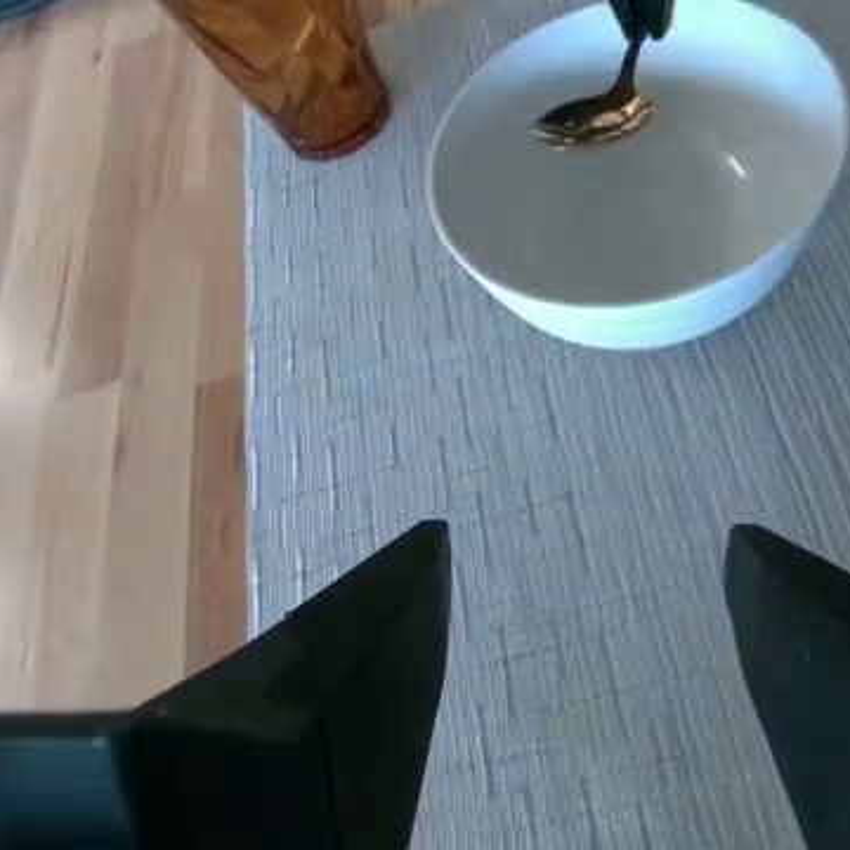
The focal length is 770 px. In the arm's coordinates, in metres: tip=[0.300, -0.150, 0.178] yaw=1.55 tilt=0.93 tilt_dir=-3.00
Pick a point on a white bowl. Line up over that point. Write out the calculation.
White bowl: at (718, 225)
Spot straight below the gripper: (677, 760)
Offset right in the image: about 0.041 m
Offset up in the image: about 0.214 m
Image right, in the arm's axes = (cos(yaw), sin(yaw)) = (cos(1.55), sin(1.55)) = (0.021, 1.000)
Image up, in the arm's axes = (-sin(yaw), cos(yaw)) = (-1.000, 0.021)
Move = offset right * image right + offset up * image up = 0.041 * (0.021, 1.000) + 0.214 * (-1.000, 0.021) = (-0.213, 0.045) m
Target = tip + move = (0.300, -0.150) + (-0.213, 0.045) = (0.087, -0.105) m
Length of the move = sqrt((-0.213)^2 + 0.045^2) = 0.218 m
Lined up before moving (within 0.02 m)? 0.218 >= 0.02, so no
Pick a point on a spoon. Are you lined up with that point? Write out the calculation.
Spoon: at (596, 116)
Spot straight below the gripper: (677, 760)
Offset right in the image: about -0.006 m
Offset up in the image: about 0.248 m
Image right, in the arm's axes = (cos(yaw), sin(yaw)) = (cos(1.55), sin(1.55)) = (0.021, 1.000)
Image up, in the arm's axes = (-sin(yaw), cos(yaw)) = (-1.000, 0.021)
Move = offset right * image right + offset up * image up = -0.006 * (0.021, 1.000) + 0.248 * (-1.000, 0.021) = (-0.248, -0.001) m
Target = tip + move = (0.300, -0.150) + (-0.248, -0.001) = (0.052, -0.151) m
Length of the move = sqrt((-0.248)^2 + (-0.001)^2) = 0.248 m
Lined up (within 0.02 m)? 0.248 >= 0.02, so no
